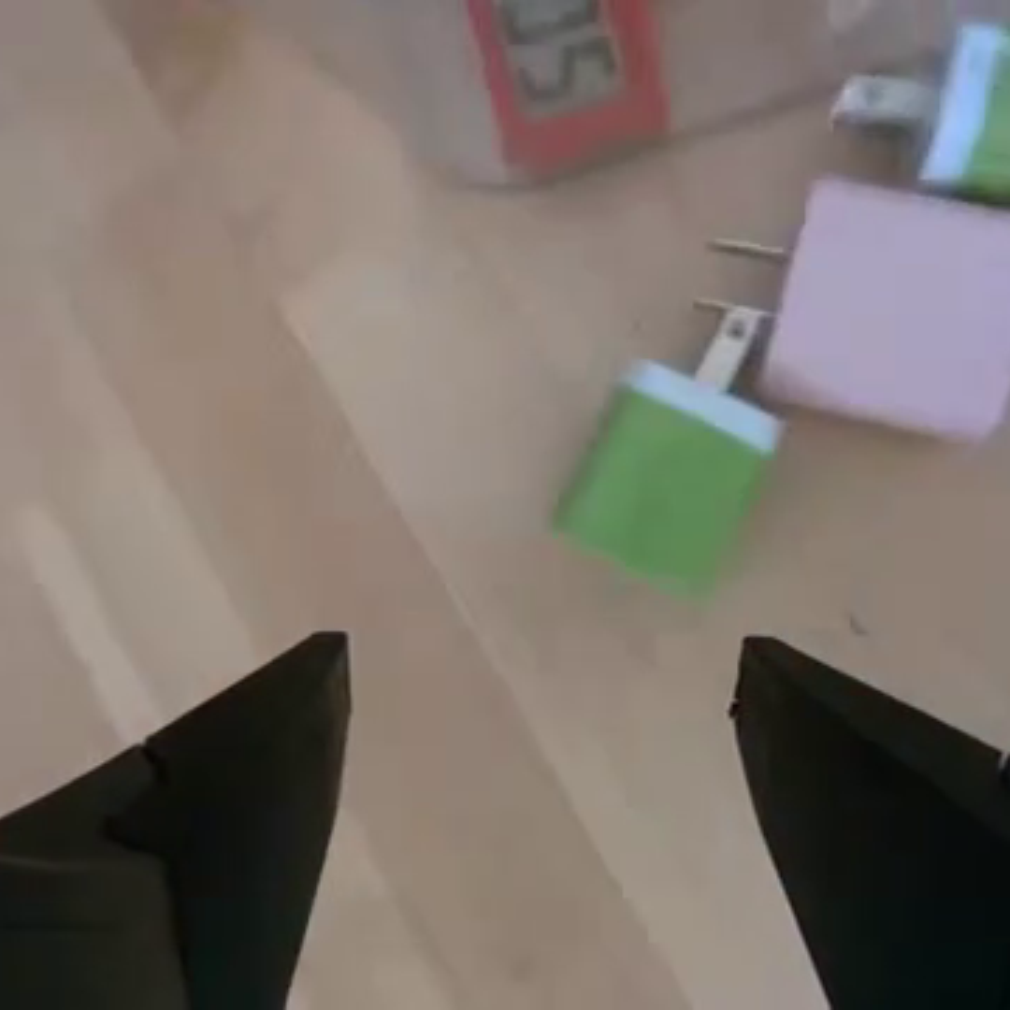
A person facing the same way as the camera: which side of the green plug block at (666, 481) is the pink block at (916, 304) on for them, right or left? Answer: right
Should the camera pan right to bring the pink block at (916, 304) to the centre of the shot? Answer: yes
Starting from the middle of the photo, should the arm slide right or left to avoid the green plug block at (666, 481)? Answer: left
